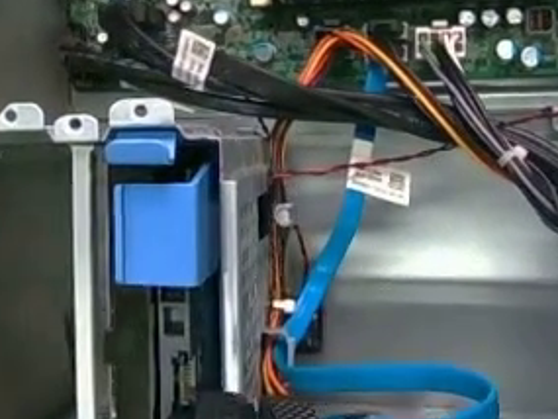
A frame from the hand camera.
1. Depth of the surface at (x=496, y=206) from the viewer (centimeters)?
34.5 centimeters
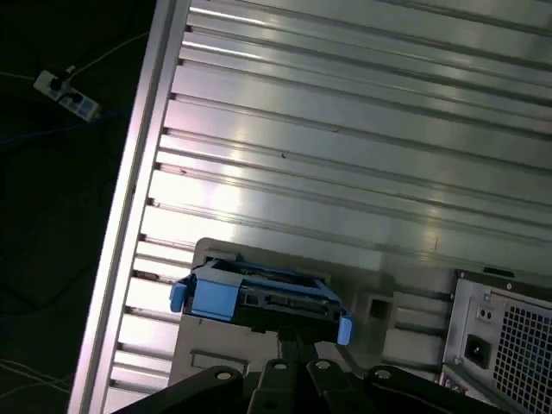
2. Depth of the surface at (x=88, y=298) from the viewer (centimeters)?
117.2 centimeters
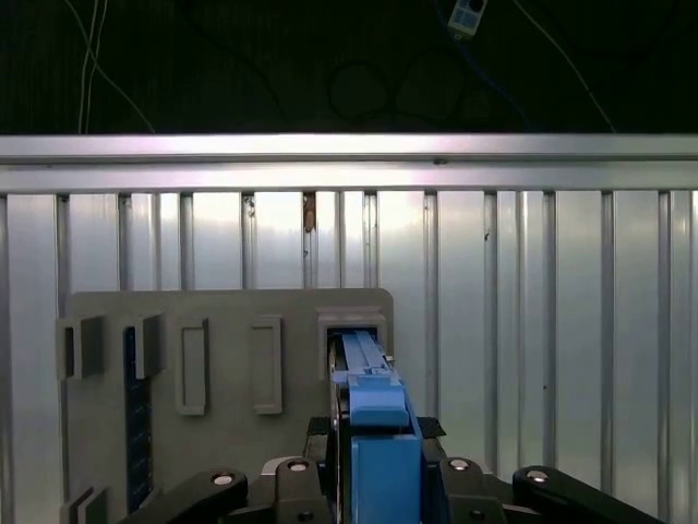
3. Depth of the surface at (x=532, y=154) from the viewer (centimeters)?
28.5 centimeters
